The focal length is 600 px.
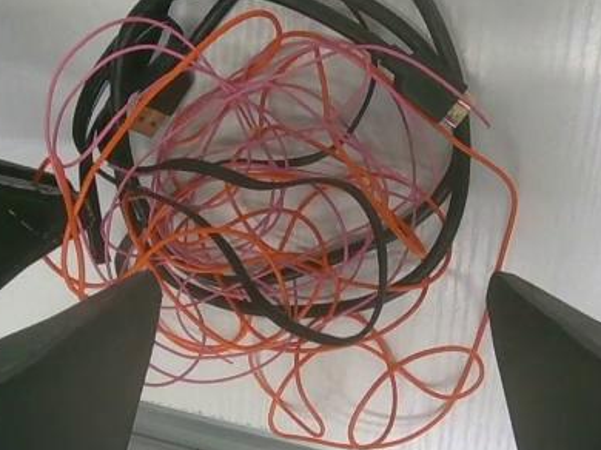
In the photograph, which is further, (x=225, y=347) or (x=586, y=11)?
(x=225, y=347)

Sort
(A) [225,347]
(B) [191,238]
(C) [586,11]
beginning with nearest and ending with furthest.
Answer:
(C) [586,11] → (B) [191,238] → (A) [225,347]

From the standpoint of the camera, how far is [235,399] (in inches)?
11.06

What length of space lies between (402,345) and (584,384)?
0.507 ft

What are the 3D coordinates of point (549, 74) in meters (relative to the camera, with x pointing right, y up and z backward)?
(0.085, 0.051, -0.201)

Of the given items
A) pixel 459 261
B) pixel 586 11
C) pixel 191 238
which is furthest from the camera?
pixel 191 238

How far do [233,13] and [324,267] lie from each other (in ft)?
0.343

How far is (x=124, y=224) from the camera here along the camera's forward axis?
26.8 cm

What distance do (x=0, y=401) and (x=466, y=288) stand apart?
18.2 centimetres

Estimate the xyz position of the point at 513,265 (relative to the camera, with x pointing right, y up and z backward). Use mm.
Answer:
(80, -15, -222)

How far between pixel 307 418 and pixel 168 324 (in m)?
0.075

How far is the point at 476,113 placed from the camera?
0.210 meters

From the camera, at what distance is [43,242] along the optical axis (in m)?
0.204

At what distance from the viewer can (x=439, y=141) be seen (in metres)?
0.217

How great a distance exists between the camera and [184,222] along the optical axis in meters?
0.249

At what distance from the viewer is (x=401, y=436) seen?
0.850ft

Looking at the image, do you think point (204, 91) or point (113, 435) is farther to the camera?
point (204, 91)

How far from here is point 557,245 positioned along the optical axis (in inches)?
8.48

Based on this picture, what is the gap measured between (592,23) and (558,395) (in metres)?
0.140

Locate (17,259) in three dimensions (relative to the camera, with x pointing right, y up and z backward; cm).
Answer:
(-9.2, -1.1, -19.9)

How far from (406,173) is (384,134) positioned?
0.65 inches

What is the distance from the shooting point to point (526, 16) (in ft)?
0.650

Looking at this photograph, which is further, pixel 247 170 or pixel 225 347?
pixel 225 347
